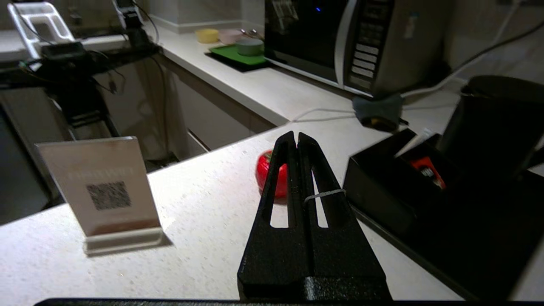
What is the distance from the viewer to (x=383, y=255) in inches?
15.08

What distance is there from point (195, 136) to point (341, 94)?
0.82 m

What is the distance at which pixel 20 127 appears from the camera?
132.3cm

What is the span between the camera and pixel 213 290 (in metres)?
0.33

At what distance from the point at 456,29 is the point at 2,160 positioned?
190.2 centimetres

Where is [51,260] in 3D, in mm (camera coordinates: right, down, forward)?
(-290, 136, 358)

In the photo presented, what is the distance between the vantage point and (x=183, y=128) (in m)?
1.49

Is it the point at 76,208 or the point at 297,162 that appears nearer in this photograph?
the point at 297,162

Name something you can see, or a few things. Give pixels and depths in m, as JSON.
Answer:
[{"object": "QR sign", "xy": [102, 191], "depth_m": 0.344}]

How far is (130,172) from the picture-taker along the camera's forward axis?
33.7 cm

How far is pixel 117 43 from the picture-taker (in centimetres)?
120.3

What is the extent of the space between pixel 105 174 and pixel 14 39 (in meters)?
1.50

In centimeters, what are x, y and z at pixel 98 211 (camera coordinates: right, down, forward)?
(-22.9, 7.2, 35.9)

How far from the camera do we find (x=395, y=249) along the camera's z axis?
393 millimetres

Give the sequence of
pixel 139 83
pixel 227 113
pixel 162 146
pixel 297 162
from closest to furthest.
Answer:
1. pixel 297 162
2. pixel 227 113
3. pixel 139 83
4. pixel 162 146

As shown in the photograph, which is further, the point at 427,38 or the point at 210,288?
the point at 427,38

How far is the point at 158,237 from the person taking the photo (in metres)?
0.39

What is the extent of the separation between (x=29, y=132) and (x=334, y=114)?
1.51 meters
